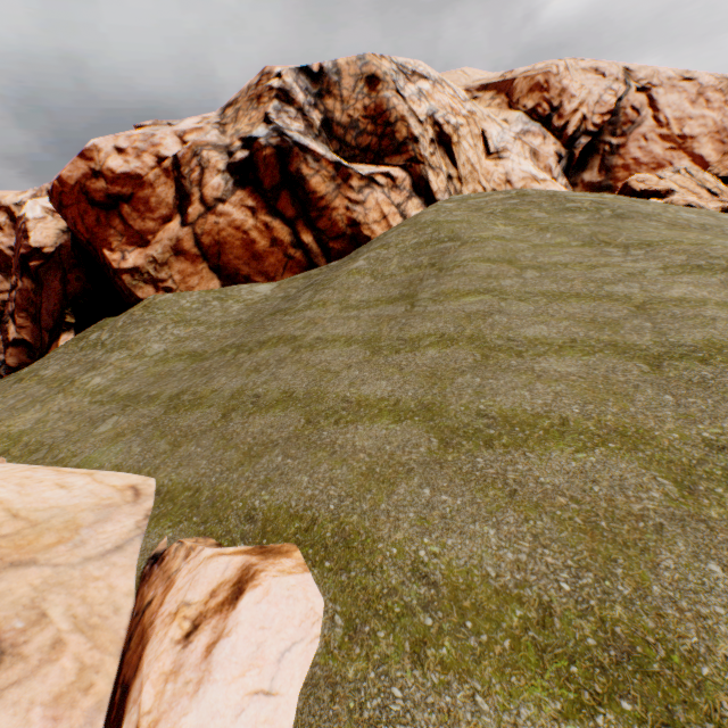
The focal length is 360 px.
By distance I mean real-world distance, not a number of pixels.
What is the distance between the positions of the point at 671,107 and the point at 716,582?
183ft

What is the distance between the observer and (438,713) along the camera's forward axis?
3.06 meters

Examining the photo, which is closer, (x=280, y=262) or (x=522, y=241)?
(x=522, y=241)

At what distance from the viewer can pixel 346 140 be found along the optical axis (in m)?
25.5

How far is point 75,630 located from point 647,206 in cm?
2689

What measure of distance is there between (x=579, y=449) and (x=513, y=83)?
155 feet

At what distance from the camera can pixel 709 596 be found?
3.37 metres

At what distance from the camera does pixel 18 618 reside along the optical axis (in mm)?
4555

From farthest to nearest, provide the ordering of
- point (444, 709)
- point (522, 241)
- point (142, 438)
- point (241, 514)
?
point (522, 241), point (142, 438), point (241, 514), point (444, 709)

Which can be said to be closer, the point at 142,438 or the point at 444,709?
the point at 444,709

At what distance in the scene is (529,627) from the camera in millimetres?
3521

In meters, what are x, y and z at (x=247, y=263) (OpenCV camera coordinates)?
(-7.76, -6.70, 24.23)

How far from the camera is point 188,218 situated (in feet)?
77.3

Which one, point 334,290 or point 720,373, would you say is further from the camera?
point 334,290

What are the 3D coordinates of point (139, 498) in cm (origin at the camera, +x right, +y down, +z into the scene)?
(-446, 268, 723)

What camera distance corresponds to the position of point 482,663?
3330 millimetres

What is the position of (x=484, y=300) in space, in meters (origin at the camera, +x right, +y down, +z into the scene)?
(3.66, -1.93, 11.10)

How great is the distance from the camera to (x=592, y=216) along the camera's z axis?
1838 cm

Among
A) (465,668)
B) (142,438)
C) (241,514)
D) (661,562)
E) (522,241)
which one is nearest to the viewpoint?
(465,668)

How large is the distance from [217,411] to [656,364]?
9.97 metres

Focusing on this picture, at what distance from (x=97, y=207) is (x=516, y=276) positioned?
27667 millimetres

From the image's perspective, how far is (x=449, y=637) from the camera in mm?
3551

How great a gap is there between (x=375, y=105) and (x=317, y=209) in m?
8.78
